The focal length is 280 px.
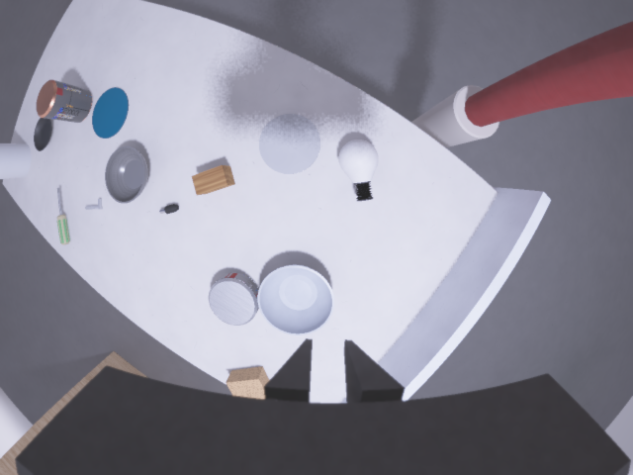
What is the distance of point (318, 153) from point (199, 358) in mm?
448

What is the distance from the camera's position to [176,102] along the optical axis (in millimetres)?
397

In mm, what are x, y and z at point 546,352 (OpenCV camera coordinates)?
(1373, 688, 1171)

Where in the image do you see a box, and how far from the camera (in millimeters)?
(247,382), 451 millimeters

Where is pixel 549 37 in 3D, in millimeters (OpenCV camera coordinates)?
(1224, -1053, 826)

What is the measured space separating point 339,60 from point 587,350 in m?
2.33

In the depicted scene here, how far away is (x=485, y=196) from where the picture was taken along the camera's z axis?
40.8cm

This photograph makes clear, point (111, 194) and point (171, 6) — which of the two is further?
point (171, 6)

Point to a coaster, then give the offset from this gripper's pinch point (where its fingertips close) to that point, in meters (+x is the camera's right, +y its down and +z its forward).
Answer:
(290, 143), offset (-0.045, -0.191, 0.277)

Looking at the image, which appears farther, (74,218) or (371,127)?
(74,218)

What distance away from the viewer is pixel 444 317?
38.0cm

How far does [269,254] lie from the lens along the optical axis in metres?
0.44

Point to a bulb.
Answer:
(359, 165)

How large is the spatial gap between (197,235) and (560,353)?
6.613 feet

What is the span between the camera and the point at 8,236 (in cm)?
118.2

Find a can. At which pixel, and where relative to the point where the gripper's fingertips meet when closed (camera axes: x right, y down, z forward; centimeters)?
(234, 299), offset (-13.5, 4.7, 29.7)

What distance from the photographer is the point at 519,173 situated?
3.261 feet

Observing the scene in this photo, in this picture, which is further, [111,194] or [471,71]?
[471,71]

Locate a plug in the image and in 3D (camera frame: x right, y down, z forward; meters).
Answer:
(169, 209), at (-0.244, -0.047, 0.419)

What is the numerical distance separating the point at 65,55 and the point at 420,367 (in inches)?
38.42

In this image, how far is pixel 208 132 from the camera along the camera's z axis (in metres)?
0.41

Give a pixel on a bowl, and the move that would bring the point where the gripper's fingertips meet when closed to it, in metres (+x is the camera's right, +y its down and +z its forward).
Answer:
(296, 300), offset (-0.039, 0.053, 0.325)

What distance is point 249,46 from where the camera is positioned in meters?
0.38
